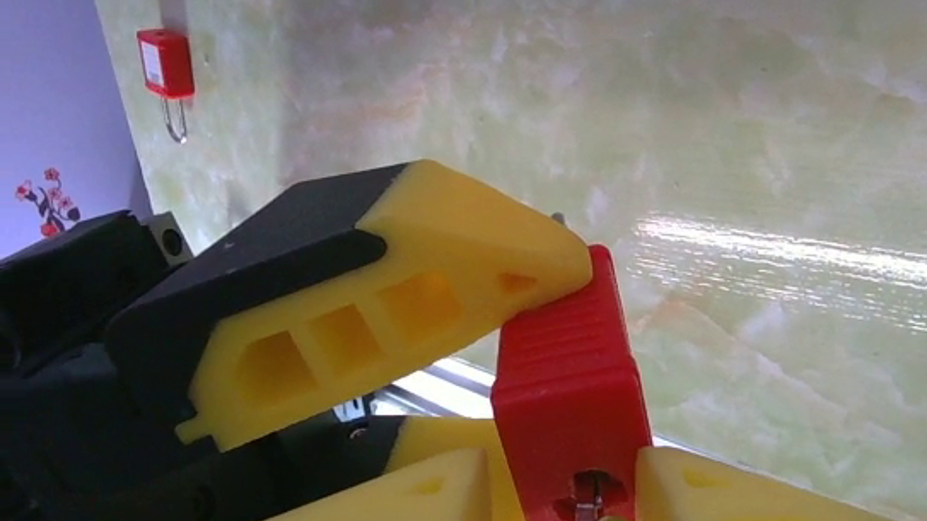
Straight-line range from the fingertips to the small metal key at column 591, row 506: 0.5 centimeters.
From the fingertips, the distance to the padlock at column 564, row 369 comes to 1.6 centimeters.
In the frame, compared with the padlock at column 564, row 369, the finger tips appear lower.
